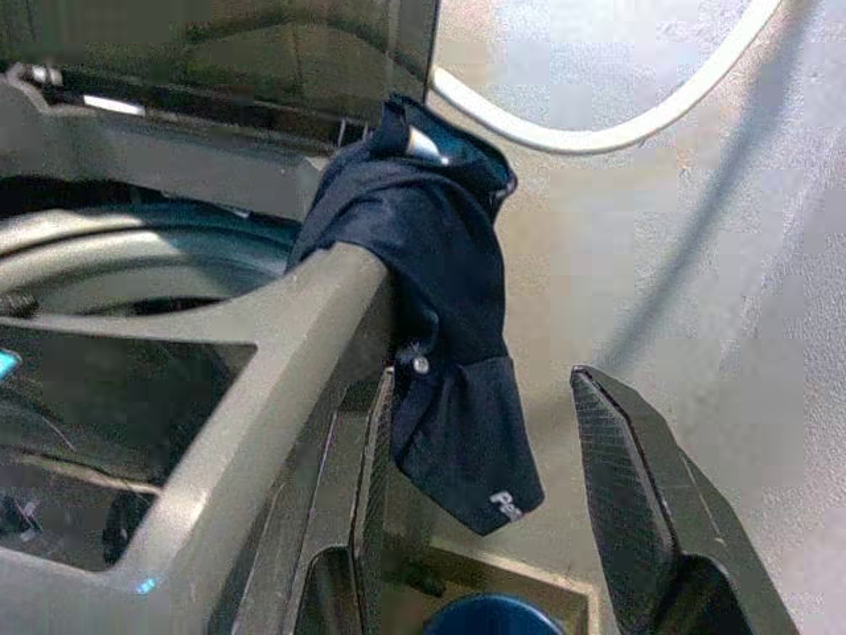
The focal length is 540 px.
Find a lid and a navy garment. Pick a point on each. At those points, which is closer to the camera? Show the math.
Lid: pixel (300, 66), depth ≈ 46.4 cm
Navy garment: pixel (418, 212), depth ≈ 33.9 cm
Depths: 33.9 < 46.4
Closer to the camera: navy garment
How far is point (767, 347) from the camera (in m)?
0.523
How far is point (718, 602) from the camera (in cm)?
6.4
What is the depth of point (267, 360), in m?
0.239
